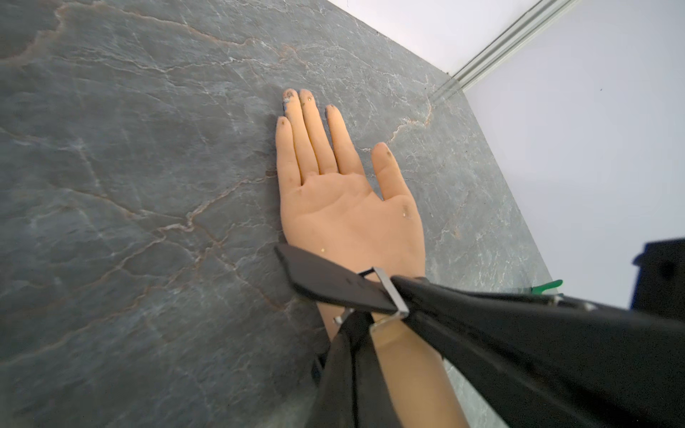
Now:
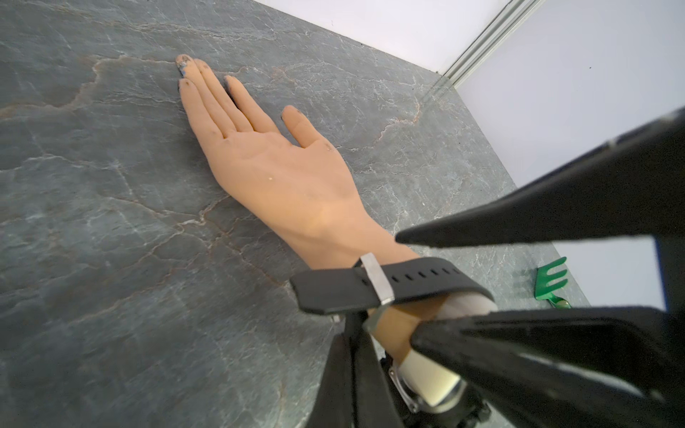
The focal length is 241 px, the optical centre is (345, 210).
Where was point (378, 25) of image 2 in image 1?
[396, 14]
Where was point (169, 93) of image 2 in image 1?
[157, 59]
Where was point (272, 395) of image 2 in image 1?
out of view
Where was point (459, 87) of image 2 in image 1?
[467, 92]
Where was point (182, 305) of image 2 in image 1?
[158, 336]
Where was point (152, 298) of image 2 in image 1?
[118, 328]
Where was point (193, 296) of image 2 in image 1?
[173, 325]
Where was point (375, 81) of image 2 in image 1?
[390, 75]
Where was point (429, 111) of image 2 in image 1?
[440, 114]
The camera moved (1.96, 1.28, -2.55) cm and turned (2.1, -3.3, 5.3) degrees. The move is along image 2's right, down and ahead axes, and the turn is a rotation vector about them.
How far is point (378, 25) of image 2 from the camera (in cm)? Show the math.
Match in image 1: (396, 14)
Lens distortion: small, but non-square pixels can throw off triangulation
Depth ≈ 41.1 cm
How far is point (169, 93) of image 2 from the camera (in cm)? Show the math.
Match in image 1: (157, 59)
Lens distortion: small, but non-square pixels can throw off triangulation
Depth ≈ 17.6 cm
